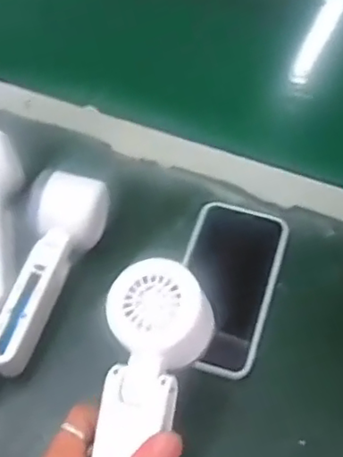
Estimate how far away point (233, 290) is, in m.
0.47
